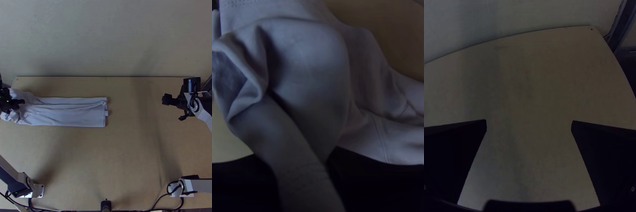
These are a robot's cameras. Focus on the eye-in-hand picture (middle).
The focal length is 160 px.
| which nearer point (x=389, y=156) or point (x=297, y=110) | point (x=297, y=110) |
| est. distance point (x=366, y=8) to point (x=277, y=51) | 0.181 meters |
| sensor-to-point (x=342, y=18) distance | 0.181 meters |
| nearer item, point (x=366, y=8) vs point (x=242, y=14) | point (x=242, y=14) |
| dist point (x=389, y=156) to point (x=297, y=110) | 0.112 meters |
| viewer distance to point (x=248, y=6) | 0.071 meters |
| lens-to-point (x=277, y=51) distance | 0.078 meters |
